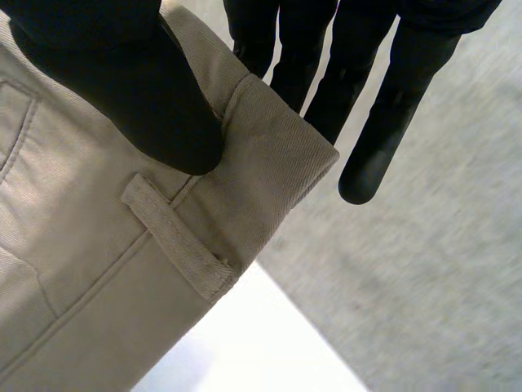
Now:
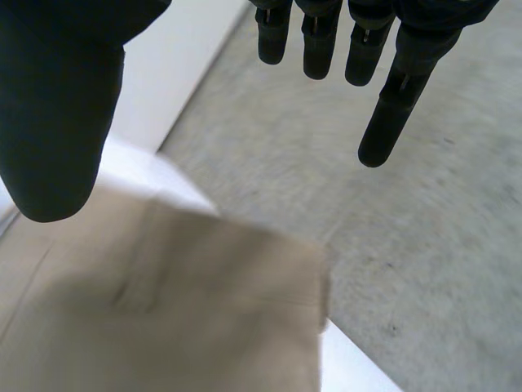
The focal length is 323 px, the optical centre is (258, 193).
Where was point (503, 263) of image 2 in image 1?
[375, 193]
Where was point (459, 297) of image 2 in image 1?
[336, 220]
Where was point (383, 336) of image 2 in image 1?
[272, 248]
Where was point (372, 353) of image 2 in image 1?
[262, 261]
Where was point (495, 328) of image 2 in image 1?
[358, 246]
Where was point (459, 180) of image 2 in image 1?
[355, 114]
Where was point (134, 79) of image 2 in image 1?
out of view
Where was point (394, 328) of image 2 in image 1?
[282, 243]
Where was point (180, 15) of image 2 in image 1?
out of view
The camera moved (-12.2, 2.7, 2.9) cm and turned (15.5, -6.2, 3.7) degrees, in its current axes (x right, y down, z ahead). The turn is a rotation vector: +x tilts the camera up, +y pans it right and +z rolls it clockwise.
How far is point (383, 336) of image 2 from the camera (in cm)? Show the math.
Match in image 1: (272, 248)
Lens distortion: small
Corrected for the turn = (272, 248) rotated by (-15.5, 6.2, -3.7) degrees = (317, 344)
Disparity in x = 317 - 383 = -66 px
Pixels from centre = 317 - 258 = 59 px
Depth = (focal length * move right - pixels from centre * move ahead) / disparity = (323 * (-12.2) - 59 * 2.9) / (-66) = (-3940.6 - 171.1) / (-66) = -4111.7 / (-66) = 62.3 cm
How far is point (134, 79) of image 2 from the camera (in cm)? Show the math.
Match in image 1: out of view, so can't triangulate
Depth ≈ 81.7 cm
